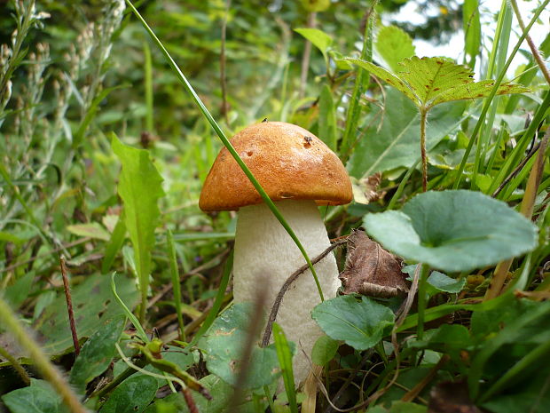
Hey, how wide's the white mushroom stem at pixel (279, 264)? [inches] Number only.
1.7
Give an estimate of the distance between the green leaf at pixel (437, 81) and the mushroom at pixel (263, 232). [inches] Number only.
3.6
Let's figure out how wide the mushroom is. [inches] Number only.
2.4
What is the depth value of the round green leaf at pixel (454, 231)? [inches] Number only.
5.9
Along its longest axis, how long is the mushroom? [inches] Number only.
4.2
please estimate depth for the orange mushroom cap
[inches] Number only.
8.2
